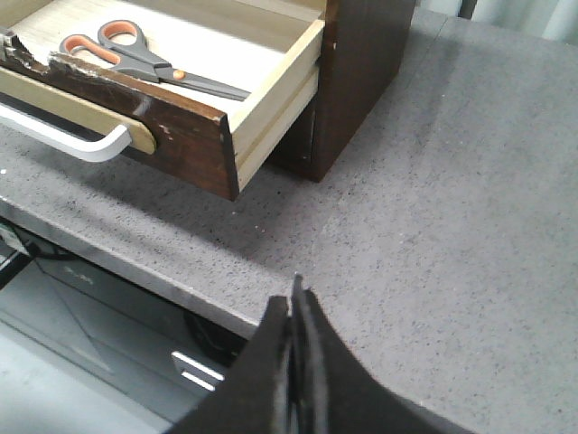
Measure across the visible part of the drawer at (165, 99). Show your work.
Physical size ≈ 23.0 cm
Endpoints: (20, 99), (311, 99)
Size in the image = 311 - 20 = 291 px
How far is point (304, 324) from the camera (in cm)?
9.4
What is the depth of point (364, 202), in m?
0.468
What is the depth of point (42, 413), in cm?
108.7
